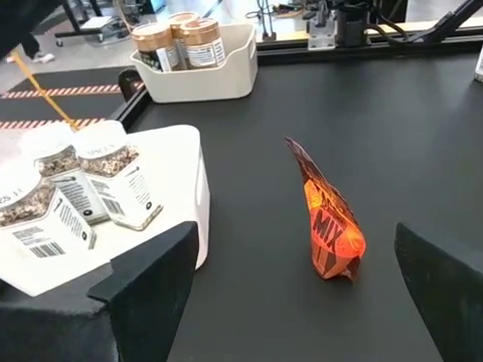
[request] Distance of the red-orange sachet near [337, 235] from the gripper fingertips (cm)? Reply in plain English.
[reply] Measured at the fingertips, my distance to the red-orange sachet near [337, 235] is 14.7 cm.
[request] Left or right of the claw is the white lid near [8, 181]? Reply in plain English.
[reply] The lateral correction needed for the white lid near [8, 181] is to the left.
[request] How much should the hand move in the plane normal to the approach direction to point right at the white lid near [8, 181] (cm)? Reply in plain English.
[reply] The in-plane displacement from the gripper axis to the white lid near [8, 181] amounts to 21.3 cm left and 2.9 cm down.
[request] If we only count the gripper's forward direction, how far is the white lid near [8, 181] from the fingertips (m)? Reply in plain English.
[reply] The axial distance from the jaws to the white lid near [8, 181] is 0.140 m.
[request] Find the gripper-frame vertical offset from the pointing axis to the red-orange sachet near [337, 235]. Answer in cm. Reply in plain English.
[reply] The TCP, moving up or down in the gripper's own frame to center on the red-orange sachet near [337, 235], needs to go 6.7 cm down.
